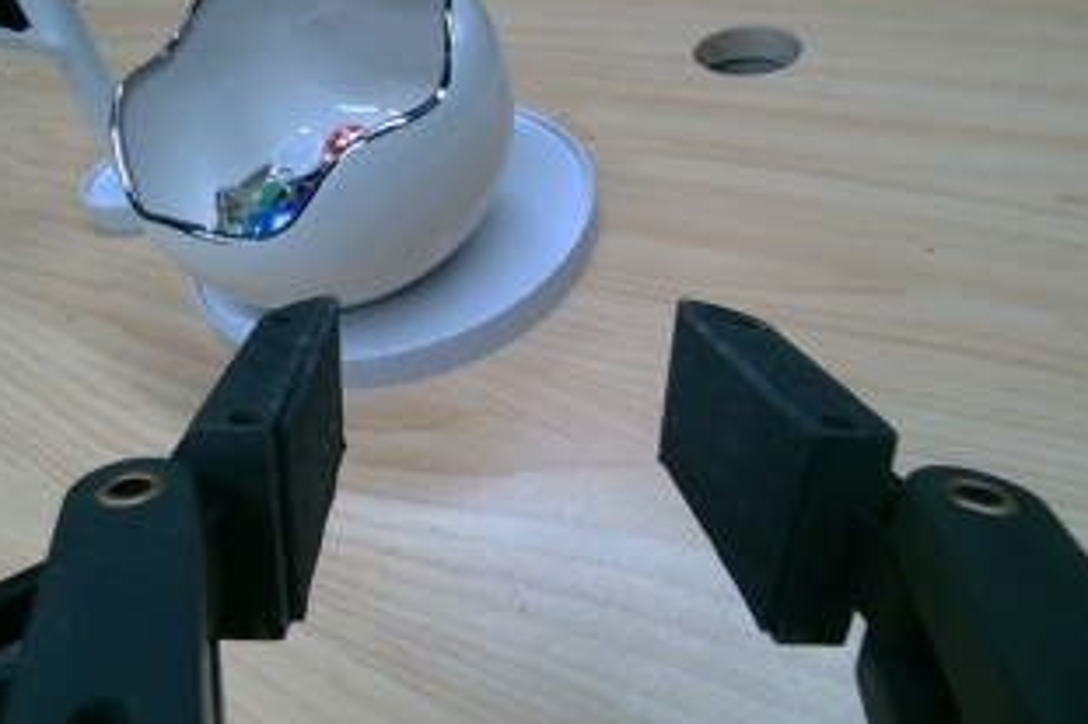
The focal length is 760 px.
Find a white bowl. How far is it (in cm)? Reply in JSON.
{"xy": [313, 117], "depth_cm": 31.0}
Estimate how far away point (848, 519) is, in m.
0.074
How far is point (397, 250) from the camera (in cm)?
23.2
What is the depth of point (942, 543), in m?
0.061
